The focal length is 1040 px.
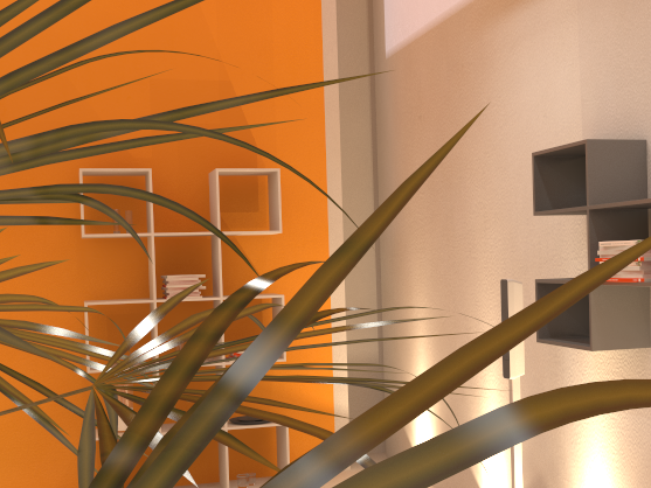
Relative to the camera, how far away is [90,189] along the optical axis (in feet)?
4.14

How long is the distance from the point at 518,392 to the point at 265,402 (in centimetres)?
349

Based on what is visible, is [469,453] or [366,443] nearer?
[469,453]

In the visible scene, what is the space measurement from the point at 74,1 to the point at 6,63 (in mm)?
6022

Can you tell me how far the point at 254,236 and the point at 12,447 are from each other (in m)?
1.97

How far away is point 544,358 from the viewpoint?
476cm

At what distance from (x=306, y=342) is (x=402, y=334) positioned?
641 millimetres

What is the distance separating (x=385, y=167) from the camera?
284 inches

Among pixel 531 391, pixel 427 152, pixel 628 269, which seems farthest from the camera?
pixel 427 152

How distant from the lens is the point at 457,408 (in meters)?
5.90

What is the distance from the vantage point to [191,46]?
22.3 ft

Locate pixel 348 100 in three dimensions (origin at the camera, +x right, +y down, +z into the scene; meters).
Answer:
(0.17, -1.03, 7.55)

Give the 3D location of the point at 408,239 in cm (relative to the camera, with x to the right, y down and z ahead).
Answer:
(54, -3, 673)

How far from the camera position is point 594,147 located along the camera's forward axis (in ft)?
12.4

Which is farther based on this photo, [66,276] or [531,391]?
[66,276]

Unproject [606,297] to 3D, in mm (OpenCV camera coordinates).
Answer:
(1046, 197, 3789)

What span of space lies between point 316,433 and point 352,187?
6.30m

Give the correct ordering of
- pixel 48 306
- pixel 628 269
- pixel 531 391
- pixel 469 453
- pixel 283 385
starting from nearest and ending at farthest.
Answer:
pixel 469 453, pixel 48 306, pixel 628 269, pixel 531 391, pixel 283 385

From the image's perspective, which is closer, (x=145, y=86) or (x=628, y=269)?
(x=628, y=269)

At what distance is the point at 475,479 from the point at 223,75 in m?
3.05

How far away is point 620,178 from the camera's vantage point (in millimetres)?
3811

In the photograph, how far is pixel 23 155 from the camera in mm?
1078

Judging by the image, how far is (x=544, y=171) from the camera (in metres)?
4.25
